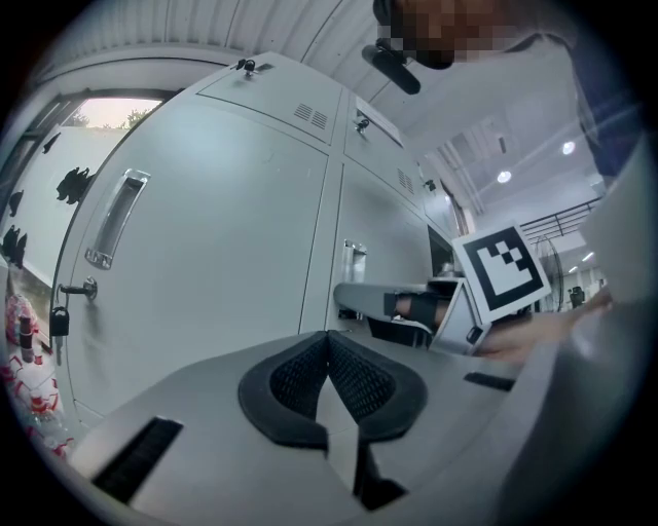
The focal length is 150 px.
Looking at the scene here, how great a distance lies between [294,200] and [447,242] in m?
0.533

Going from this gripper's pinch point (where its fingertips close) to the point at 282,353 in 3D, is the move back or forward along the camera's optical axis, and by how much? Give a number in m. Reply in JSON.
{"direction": "back", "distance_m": 0.036}

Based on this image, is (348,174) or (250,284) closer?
(250,284)

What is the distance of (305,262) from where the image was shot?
173mm

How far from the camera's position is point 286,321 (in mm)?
147

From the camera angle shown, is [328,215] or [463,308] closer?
[463,308]

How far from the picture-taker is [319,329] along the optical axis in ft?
0.535

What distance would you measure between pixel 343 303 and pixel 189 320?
0.150 m

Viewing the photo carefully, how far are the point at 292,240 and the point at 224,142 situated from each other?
0.522 feet

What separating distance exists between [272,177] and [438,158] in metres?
5.067

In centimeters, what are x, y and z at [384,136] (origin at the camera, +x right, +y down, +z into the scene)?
(17.3, -38.0, 39.0)

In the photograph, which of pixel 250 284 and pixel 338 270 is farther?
pixel 338 270

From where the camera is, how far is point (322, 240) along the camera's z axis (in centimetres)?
19.1

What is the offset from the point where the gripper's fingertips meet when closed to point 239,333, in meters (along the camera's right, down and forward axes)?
(-0.089, 0.015, 0.012)

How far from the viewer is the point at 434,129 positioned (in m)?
1.005

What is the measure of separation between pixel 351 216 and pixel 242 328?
0.199 metres

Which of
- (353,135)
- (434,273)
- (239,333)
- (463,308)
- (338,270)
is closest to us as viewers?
(463,308)

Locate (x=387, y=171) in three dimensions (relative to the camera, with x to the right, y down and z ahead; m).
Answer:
(0.141, -0.210, 0.330)

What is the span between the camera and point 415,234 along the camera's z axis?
327 mm

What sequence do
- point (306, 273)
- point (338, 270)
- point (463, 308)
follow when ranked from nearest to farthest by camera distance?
point (463, 308) → point (306, 273) → point (338, 270)

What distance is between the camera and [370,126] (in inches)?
14.27

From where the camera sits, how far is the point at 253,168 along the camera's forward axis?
0.531 ft

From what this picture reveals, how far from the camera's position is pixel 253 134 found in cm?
17.0

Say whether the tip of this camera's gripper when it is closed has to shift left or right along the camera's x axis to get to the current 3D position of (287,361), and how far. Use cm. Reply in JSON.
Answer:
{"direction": "left", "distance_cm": 2.8}

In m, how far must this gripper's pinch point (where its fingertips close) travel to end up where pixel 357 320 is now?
0.089

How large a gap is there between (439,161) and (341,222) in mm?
5083

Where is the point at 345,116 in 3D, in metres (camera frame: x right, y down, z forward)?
(0.045, -0.358, 0.307)
